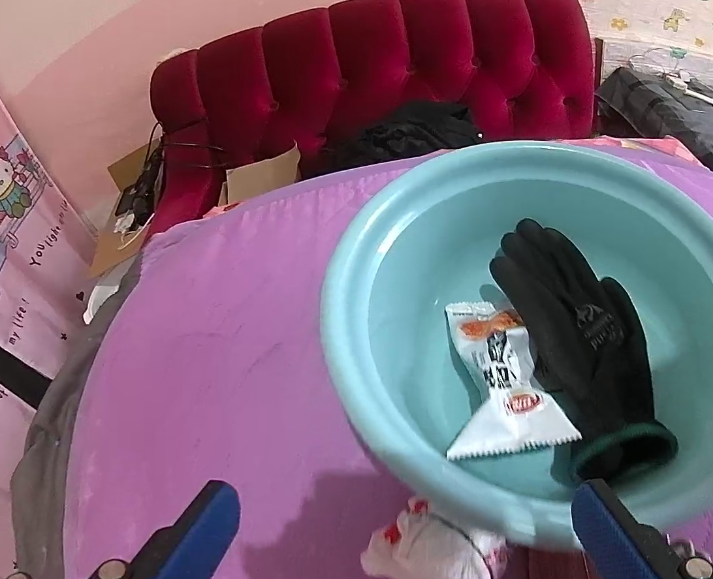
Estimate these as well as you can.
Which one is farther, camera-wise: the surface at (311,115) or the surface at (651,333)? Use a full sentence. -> From the camera's viewpoint, the farther of the surface at (311,115) and the surface at (651,333) is the surface at (311,115).
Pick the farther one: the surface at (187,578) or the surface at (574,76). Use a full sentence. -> Checking the surface at (187,578) against the surface at (574,76), the farther from the camera turns out to be the surface at (574,76).
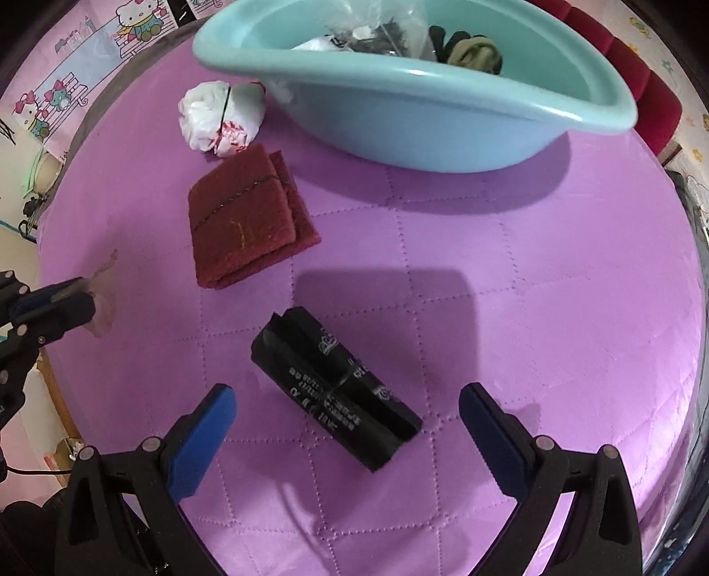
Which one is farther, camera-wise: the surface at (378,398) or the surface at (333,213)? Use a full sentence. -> From the camera's viewpoint, the farther of the surface at (378,398) and the surface at (333,213) is the surface at (333,213).
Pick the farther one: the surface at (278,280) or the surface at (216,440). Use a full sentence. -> Checking the surface at (278,280) against the surface at (216,440), the farther from the camera turns out to be the surface at (278,280).
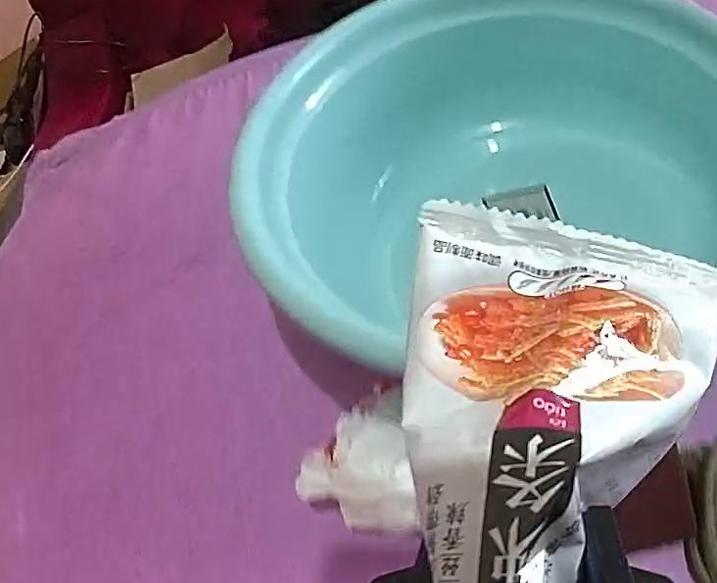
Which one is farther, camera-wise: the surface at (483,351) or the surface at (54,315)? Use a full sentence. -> From the camera's viewpoint, the farther of the surface at (483,351) and the surface at (54,315) is the surface at (54,315).
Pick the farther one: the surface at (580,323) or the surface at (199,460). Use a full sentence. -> Checking the surface at (580,323) against the surface at (199,460), the farther from the camera turns out to be the surface at (199,460).
